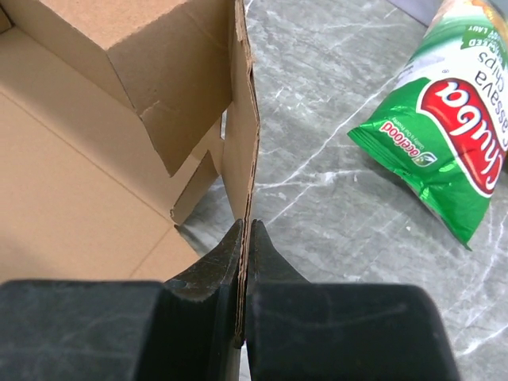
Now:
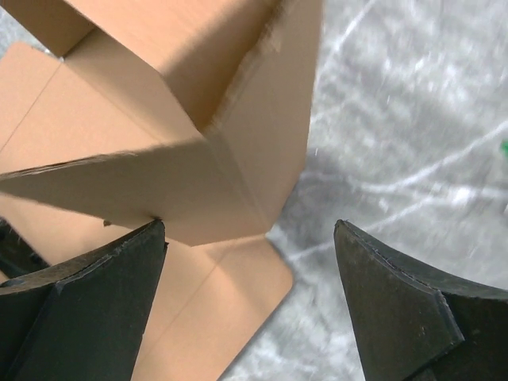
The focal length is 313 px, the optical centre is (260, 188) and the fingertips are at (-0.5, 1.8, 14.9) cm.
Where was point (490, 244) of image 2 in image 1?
[353, 205]
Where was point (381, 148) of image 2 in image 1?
[269, 156]
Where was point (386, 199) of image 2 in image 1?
[282, 192]
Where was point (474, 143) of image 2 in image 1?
[325, 143]
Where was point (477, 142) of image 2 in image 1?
[327, 141]
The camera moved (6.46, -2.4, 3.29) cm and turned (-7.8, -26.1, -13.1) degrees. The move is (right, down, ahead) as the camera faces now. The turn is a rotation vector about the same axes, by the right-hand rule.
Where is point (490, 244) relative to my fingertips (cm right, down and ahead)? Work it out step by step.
Match in image 1: (353, 205)
Lens distortion: small
Corrected for the turn = (353, 205) rotated by (7.8, 26.1, 13.1) degrees = (542, 207)
Parallax in x = 542 − 490 = 52 px
Pixels from centre = 542 − 260 = 282 px
Depth = (focal length × move right − pixels from centre × move ahead) / parallax = (313 × 6.46 − 282 × 3.29) / 52 = (2021.98 − 927.78) / 52 = 1094.2 / 52 = 21.0 cm
Right of the camera ≈ 15.7 cm
Down from the camera ≈ 3.8 cm
From the fingertips = (right, down, depth) − fingertips = (15.7, 3.8, 21.0) − (-0.5, 1.8, 14.9) = (16.2, 2.0, 6.1) cm
Between the fingers? no
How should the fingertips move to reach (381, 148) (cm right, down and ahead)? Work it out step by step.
Match in image 1: (269, 156)
Lens distortion: small
Corrected for the turn = (269, 156) rotated by (7.8, 26.1, 13.1) degrees = (440, 126)
Parallax in x = 440 − 381 = 59 px
Pixels from centre = 440 − 260 = 180 px
Depth = (focal length × move right − pixels from centre × move ahead) / parallax = (313 × 6.46 − 180 × 3.29) / 59 = (2021.98 − 592.2) / 59 = 1429.78 / 59 = 24.2 cm
Right of the camera = (x − centre x) × depth / focal length = (381 − 260) × 24.2 / 313 = 9.4 cm
Down from the camera = (y − centre y) × depth / focal length = (148 − 188) × 24.2 / 313 = -3.1 cm
From the fingertips = (right, down, depth) − fingertips = (9.4, -3.1, 24.2) − (-0.5, 1.8, 14.9) = (9.9, -4.9, 9.3) cm
Between the fingers? no
